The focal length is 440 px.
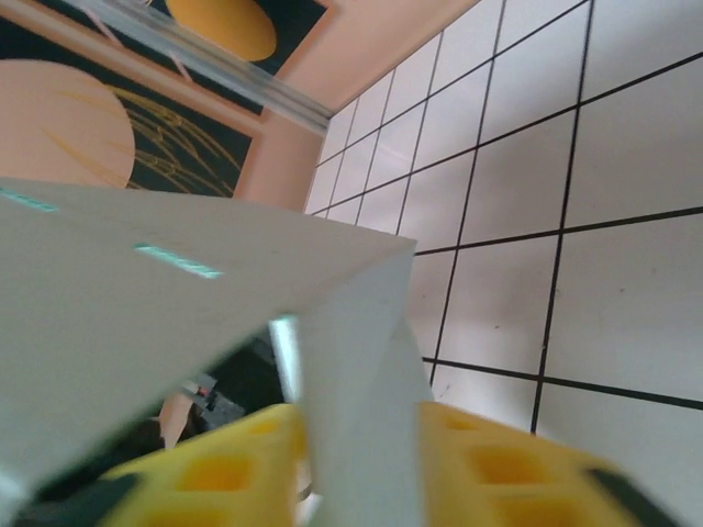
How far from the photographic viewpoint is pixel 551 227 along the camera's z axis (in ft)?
0.991

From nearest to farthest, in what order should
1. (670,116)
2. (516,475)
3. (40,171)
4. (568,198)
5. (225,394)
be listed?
(516,475) → (225,394) → (670,116) → (568,198) → (40,171)

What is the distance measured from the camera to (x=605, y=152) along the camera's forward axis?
28.5 centimetres

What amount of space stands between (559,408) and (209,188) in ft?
2.149

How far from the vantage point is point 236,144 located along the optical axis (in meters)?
0.779

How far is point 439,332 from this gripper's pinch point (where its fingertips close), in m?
0.284

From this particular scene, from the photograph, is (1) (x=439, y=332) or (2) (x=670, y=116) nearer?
(2) (x=670, y=116)

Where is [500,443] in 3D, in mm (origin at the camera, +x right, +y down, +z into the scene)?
(25, 29, 71)

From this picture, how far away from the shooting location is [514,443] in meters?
0.071

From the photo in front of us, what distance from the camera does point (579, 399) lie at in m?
0.248

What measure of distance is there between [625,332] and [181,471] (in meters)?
0.248

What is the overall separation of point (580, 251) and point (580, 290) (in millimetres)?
26

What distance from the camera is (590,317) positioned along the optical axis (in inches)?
10.18

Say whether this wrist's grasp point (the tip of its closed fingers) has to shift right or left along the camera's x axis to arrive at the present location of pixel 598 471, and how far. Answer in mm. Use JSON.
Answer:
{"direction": "right", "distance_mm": 34}

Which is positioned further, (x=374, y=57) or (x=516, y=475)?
(x=374, y=57)

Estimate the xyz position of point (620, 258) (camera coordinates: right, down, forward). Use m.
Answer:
(0.159, -0.006, 0.254)

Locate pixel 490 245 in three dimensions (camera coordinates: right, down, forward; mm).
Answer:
(112, -18, 348)

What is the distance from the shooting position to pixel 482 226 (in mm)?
363

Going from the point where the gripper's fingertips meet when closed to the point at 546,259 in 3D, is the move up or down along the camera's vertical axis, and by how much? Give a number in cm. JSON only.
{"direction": "up", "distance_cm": 4.0}

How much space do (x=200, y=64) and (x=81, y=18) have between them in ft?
0.588

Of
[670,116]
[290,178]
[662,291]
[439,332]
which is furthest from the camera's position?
[290,178]

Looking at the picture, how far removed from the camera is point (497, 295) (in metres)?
0.325

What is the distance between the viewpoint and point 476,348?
1.071 ft

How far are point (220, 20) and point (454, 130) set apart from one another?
45.9 centimetres

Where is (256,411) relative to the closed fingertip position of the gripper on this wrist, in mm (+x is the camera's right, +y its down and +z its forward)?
(-48, 35, 116)

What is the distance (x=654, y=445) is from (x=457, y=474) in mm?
206

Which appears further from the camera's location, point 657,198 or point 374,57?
point 374,57
